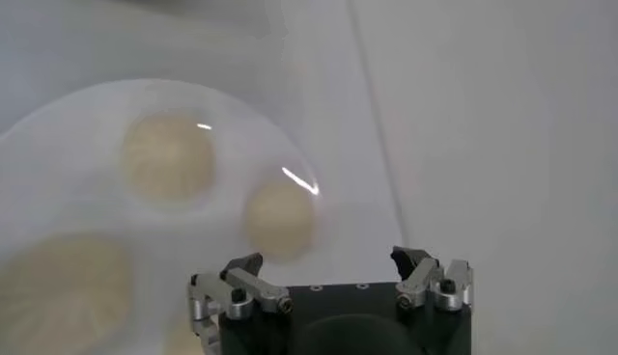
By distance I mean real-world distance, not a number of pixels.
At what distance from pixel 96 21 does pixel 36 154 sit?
15.2 centimetres

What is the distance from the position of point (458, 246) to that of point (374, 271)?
0.12 metres

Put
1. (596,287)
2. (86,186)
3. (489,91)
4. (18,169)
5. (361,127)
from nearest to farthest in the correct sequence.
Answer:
(18,169)
(86,186)
(596,287)
(489,91)
(361,127)

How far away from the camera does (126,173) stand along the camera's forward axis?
0.28m

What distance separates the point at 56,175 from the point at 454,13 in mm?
490

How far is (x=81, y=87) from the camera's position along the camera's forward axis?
0.926 feet

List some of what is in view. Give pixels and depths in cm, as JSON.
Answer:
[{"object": "white plate", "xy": [57, 125], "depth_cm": 24.4}, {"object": "white tabletop", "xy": [482, 125], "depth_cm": 41.1}]

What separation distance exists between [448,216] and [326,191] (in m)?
0.18

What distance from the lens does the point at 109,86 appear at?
10.73 inches

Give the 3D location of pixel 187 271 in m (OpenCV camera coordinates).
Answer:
(-0.116, 0.082, 0.295)

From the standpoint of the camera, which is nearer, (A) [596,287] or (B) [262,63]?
(A) [596,287]

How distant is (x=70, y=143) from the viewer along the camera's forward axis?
0.25m

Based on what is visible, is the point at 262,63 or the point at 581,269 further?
the point at 262,63

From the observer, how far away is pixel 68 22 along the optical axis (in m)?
0.29

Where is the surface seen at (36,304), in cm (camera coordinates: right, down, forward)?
(-19.3, 8.4, 22.0)

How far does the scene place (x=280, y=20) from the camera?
1.522 feet

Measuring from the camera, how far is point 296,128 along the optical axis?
1.416 feet

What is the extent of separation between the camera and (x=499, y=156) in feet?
1.30
